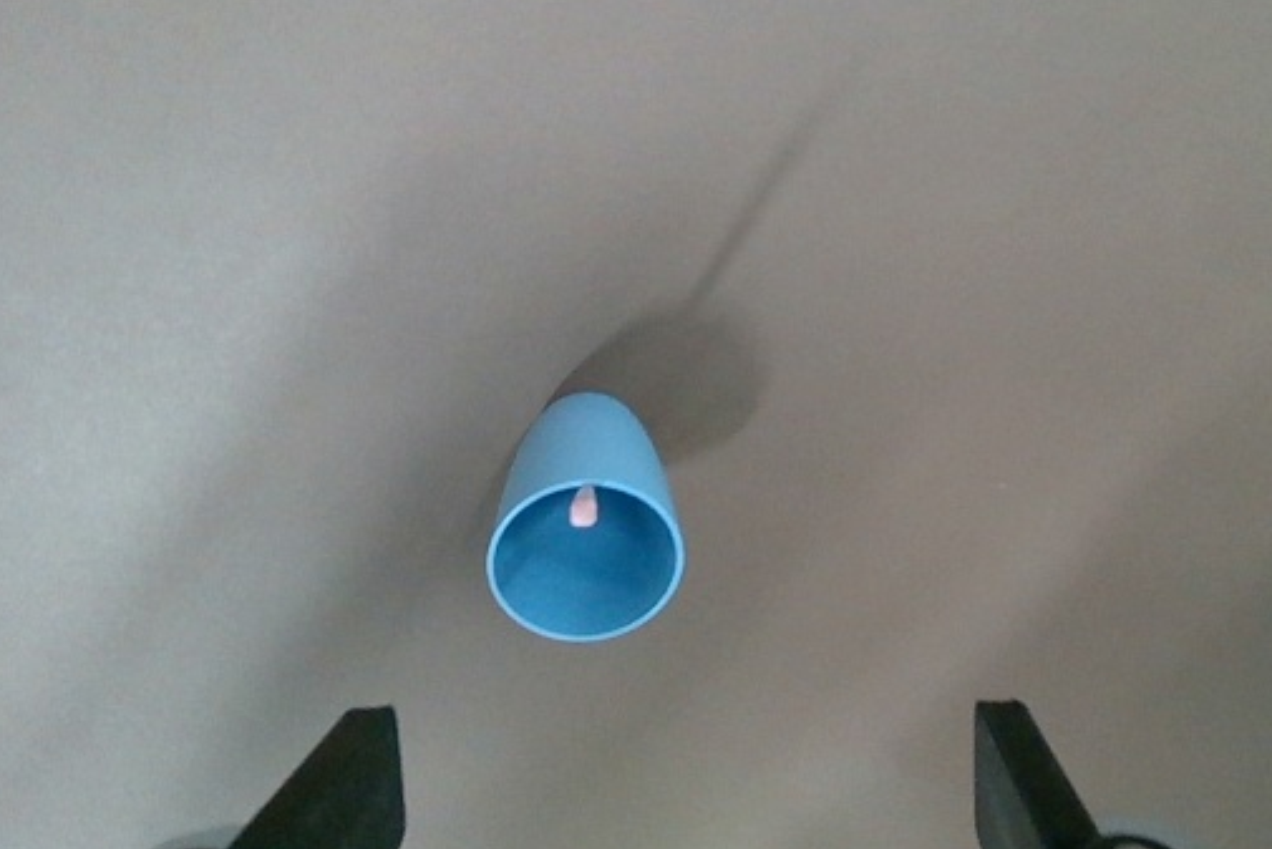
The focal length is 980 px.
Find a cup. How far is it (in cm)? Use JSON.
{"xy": [583, 552], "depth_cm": 44.8}
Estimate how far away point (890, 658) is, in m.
0.572
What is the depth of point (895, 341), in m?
0.486
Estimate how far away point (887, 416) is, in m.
0.503
